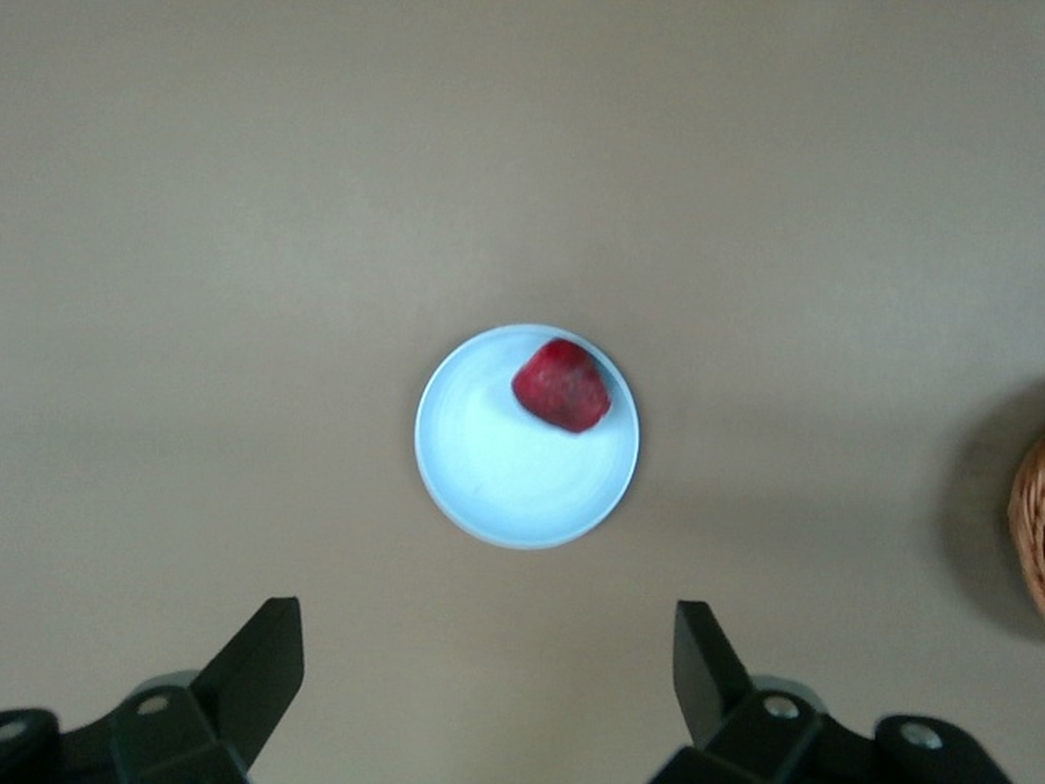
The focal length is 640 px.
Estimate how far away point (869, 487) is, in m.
0.570
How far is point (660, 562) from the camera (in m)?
0.590
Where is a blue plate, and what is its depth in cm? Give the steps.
Location: (524, 482)
Edges: (415, 436), (637, 436)
Apparent size = 637 - 415 = 222 px
Real size ≈ 19.8 cm
Depth = focal length · real size / apparent size = 640 · 19.8 / 222 = 57.1 cm
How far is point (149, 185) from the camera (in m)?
0.584
